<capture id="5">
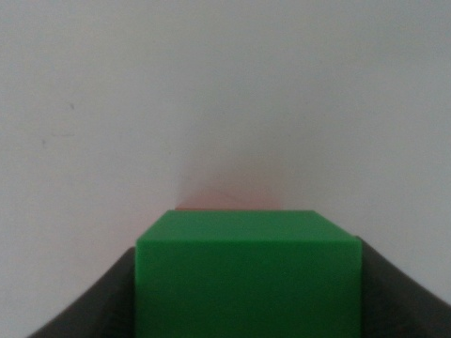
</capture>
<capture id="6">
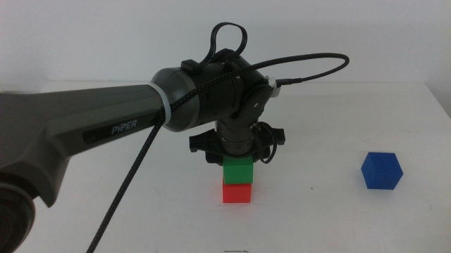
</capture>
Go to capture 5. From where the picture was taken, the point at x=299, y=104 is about nineteen centimetres away.
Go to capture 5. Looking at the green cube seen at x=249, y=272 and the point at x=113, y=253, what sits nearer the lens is the green cube seen at x=249, y=272.
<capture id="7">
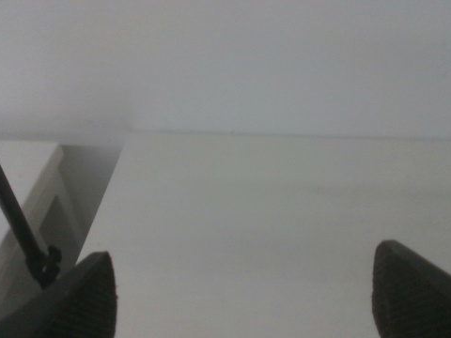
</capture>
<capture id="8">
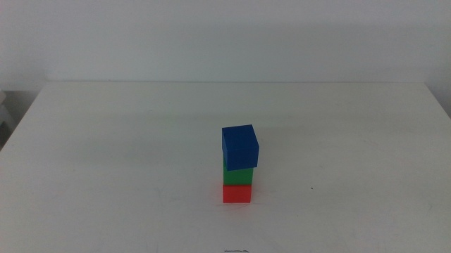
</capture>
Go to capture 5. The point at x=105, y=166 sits nineteen centimetres from the camera.
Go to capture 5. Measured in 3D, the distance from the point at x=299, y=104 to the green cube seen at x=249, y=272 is ten centimetres.
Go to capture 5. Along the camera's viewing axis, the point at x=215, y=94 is nineteen centimetres out.
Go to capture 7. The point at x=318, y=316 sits forty-three centimetres from the camera.
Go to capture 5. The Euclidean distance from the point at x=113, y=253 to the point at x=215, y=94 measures eight centimetres.
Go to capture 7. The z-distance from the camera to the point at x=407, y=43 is fifty-six centimetres.
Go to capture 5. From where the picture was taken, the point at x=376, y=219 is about nineteen centimetres away.
